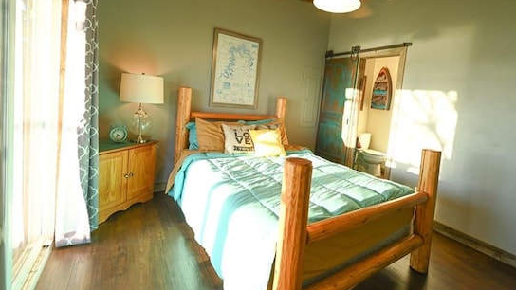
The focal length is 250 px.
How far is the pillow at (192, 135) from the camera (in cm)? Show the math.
Edges: (189, 121), (193, 150)
True size: about 34.4 cm
Size in the image = sqrt((193 - 189)^2 + (150 - 121)^2) = 29 px
Distance from the camera = focal length * true size / size in the image = 250 * 34.4 / 29 = 296.6 cm
